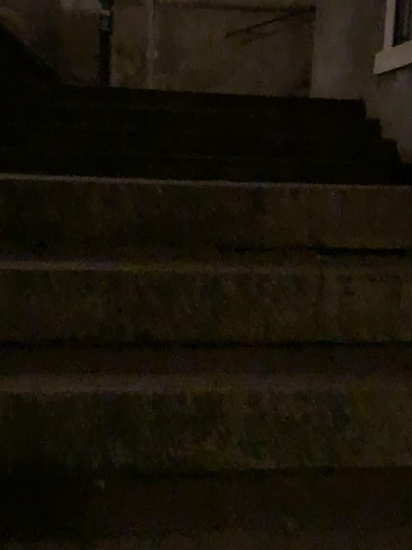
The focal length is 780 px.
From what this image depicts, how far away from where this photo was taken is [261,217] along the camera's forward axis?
2.03 meters

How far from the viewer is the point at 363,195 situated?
2.13m

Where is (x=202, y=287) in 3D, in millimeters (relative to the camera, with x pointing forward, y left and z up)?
(1678, 7, -27)

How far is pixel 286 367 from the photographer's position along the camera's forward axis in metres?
1.55

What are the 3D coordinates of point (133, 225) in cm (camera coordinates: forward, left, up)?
(194, 18, 12)

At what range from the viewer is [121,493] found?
1.32 meters

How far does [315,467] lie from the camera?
1426mm

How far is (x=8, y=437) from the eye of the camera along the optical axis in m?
1.33

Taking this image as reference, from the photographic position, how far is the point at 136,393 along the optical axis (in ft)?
4.51

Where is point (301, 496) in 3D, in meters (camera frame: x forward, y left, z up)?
(1.33, -0.17, -0.38)

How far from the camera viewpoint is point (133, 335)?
165cm

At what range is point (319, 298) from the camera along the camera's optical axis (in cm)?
171
